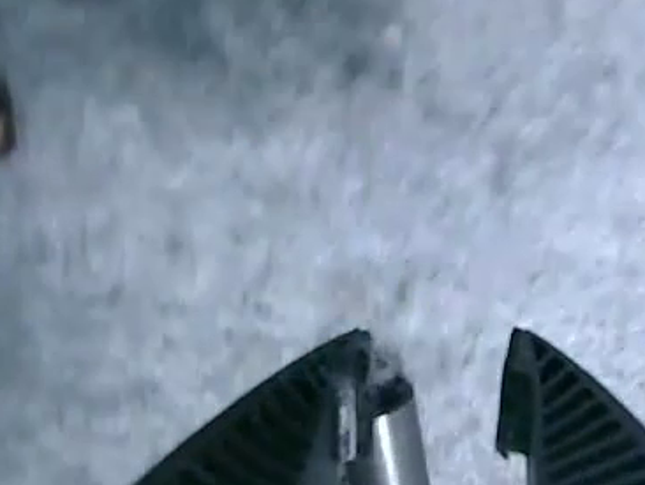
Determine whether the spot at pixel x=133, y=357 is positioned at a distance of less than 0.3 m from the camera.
Yes.
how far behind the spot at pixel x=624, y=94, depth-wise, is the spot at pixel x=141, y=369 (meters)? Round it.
~0.04 m.
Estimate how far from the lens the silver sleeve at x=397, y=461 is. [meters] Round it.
~0.17 m.
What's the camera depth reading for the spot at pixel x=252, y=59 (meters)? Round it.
~0.16 m.
